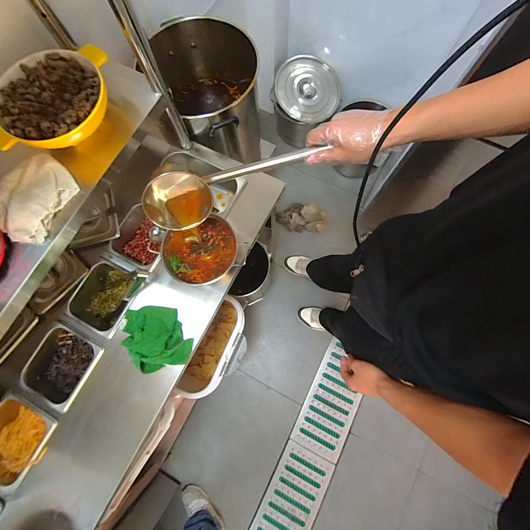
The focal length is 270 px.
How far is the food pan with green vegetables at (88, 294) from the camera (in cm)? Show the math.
Endpoints: (119, 265), (87, 327)
Real span ≈ 19.5 cm
Span in pixels = √((119 - 87)² + (327 - 265)²) = 70 px
Distance = focal length × real span / span in pixels = 270 × 19.5 / 70 = 75.2 cm
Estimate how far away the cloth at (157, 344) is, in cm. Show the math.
Endpoints: (123, 340), (193, 340)
Real span ≈ 17.4 cm
Span in pixels = 193 - 123 = 70 px
Distance = focal length × real span / span in pixels = 270 × 17.4 / 70 = 67.1 cm
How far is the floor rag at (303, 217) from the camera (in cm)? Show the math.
Endpoints: (275, 217), (325, 217)
Real span ≈ 29.0 cm
Span in pixels = 325 - 275 = 50 px
Distance = focal length × real span / span in pixels = 270 × 29.0 / 50 = 156.6 cm
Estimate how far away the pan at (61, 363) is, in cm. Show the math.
Endpoints: (85, 337), (44, 402)
Real span ≈ 20.0 cm
Span in pixels = √((85 - 44)² + (402 - 337)²) = 77 px
Distance = focal length × real span / span in pixels = 270 × 20.0 / 77 = 70.1 cm
